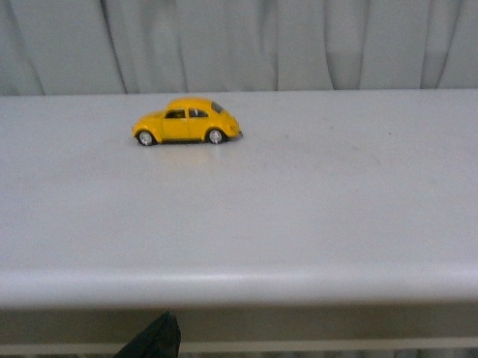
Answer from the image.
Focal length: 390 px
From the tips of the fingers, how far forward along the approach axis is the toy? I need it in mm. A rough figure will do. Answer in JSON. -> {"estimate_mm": 372}
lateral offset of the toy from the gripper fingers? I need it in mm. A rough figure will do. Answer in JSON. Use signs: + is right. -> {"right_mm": -120}
